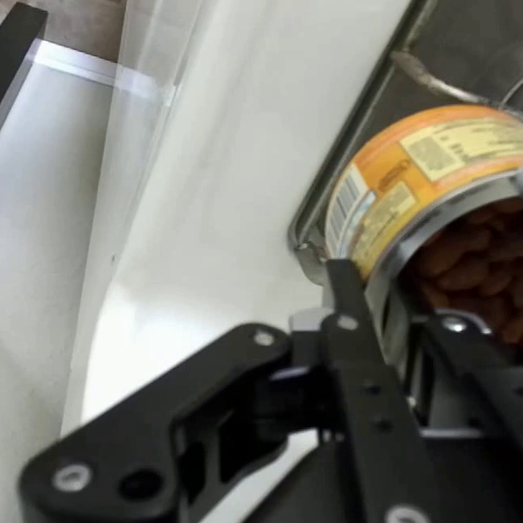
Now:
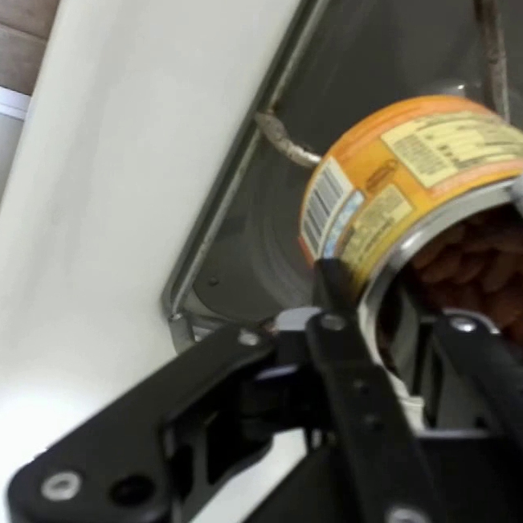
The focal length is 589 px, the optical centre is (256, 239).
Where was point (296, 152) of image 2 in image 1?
[437, 85]
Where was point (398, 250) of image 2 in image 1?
moved
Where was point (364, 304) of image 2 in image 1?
moved
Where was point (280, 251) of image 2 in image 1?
hidden
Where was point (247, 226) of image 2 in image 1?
hidden
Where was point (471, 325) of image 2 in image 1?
on the gripper
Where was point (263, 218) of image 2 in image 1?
hidden
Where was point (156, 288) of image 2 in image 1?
[285, 221]
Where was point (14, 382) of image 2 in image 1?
[158, 304]
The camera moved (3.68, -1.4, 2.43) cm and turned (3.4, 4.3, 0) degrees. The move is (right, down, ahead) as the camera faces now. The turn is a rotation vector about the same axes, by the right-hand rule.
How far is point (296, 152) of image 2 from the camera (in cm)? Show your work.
Same point in image 1: (437, 85)
Lens distortion: small
With the camera's turn undone = (437, 85) rotated by (-3.4, -4.3, 0) degrees = (388, 124)
Parallax in x = 388 − 296 = 92 px
Pixels from centre = 388 − 256 = 132 px
Depth = (focal length × move right − pixels from centre × move ahead) / parallax = (589 × 3.68 − 132 × 2.43) / 92 = (2167.52 − 320.76) / 92 = 1846.76 / 92 = 20.1 cm
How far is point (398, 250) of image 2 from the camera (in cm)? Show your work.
Same point in image 1: it moved, so can't triangulate
Depth by eye ≈ 15.0 cm
